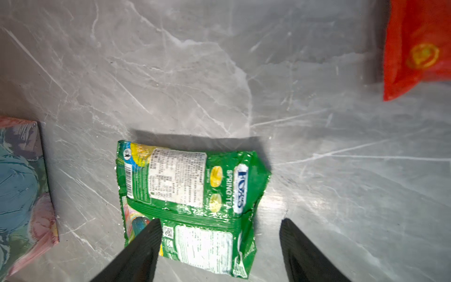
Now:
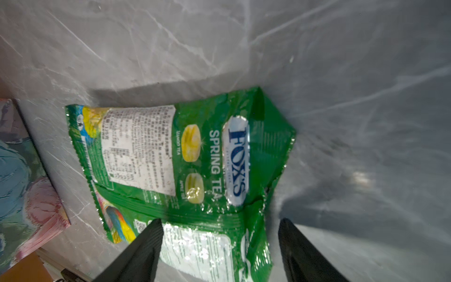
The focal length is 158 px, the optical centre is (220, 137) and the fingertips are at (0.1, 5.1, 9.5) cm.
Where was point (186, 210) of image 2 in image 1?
[207, 217]
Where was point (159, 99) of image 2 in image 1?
[189, 144]
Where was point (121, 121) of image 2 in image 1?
[168, 158]
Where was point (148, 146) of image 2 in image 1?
[187, 176]
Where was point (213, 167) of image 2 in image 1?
[227, 190]
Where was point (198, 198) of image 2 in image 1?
[216, 209]
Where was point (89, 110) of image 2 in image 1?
[136, 146]
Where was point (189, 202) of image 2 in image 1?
[210, 211]
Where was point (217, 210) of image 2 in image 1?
[227, 216]
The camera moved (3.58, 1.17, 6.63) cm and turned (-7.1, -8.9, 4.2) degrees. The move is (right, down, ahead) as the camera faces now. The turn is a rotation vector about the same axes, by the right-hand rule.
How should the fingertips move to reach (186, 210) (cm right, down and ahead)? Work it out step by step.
Same point in image 1: (207, 217)
Lens distortion: small
Without the rotation = (207, 217) rotated by (7.1, 8.9, -4.2) degrees = (237, 194)
Disparity in x = 237 - 186 = 51 px
Pixels from centre = 237 - 220 = 17 px
Depth = (focal length * move right - pixels from centre * move ahead) / disparity = (158 * 3.58 - 17 * 6.63) / 51 = (565.64 - 112.71) / 51 = 452.93 / 51 = 8.9 cm
Right of the camera ≈ -1.9 cm
Down from the camera ≈ 3.8 cm
Offset = (right, down, depth) - fingertips = (-1.9, 3.8, 8.9) - (0.1, 5.1, 9.5) = (-2.0, -1.3, -0.6) cm
Would closing now pinch that exact spot? maybe
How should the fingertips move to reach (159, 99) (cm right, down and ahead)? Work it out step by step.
Same point in image 1: (189, 144)
Lens distortion: small
Without the rotation = (189, 144) rotated by (7.1, 8.9, -4.2) degrees = (214, 126)
Disparity in x = 214 - 159 = 55 px
Pixels from centre = 214 - 220 = -6 px
Depth = (focal length * move right - pixels from centre * move ahead) / disparity = (158 * 3.58 - (-6) * 6.63) / 55 = (565.64 - (-39.78)) / 55 = 605.42 / 55 = 11.0 cm
Right of the camera ≈ -4.2 cm
Down from the camera ≈ -2.5 cm
Offset = (right, down, depth) - fingertips = (-4.2, -2.5, 11.0) - (0.1, 5.1, 9.5) = (-4.3, -7.6, 1.5) cm
Would closing now pinch that exact spot? no
